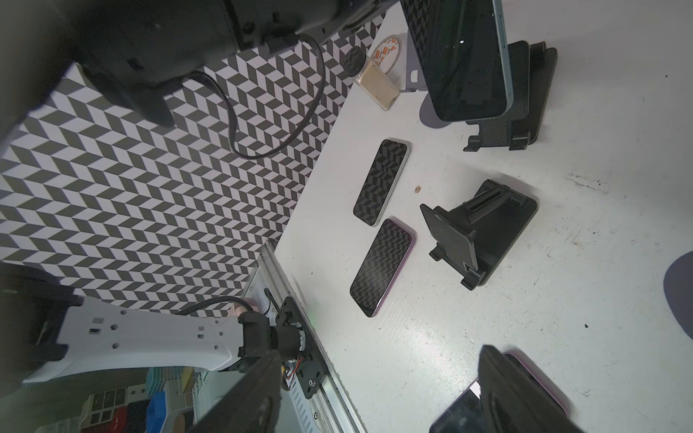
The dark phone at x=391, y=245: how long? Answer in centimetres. I make the dark phone at x=391, y=245 about 14.3 cm.
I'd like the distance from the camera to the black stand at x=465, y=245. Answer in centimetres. Depth: 23.4 cm.
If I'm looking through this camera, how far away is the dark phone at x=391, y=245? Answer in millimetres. Roughly 392 mm from the viewpoint.
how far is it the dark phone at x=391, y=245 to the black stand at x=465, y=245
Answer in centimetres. The distance is about 16.7 cm.
